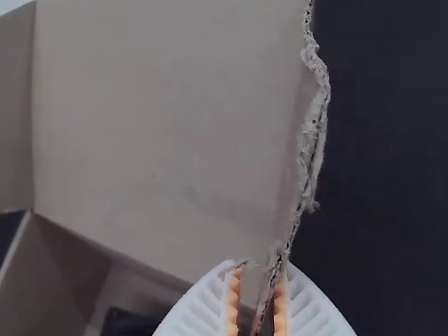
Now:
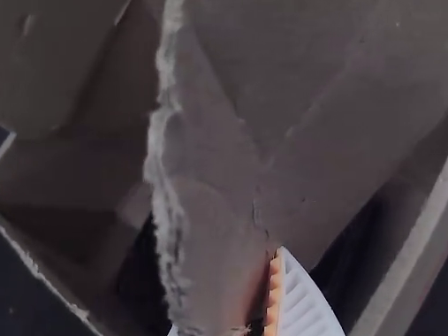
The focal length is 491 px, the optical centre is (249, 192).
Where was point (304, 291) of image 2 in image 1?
moved
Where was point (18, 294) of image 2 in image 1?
out of view
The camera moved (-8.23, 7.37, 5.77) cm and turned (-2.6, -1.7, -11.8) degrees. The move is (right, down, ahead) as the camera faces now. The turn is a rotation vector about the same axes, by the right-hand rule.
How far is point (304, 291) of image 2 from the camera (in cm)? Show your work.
In image 1: it moved, so can't triangulate
Depth ≈ 12.1 cm
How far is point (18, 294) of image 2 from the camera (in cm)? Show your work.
In image 1: out of view, so can't triangulate
Depth ≈ 26.8 cm
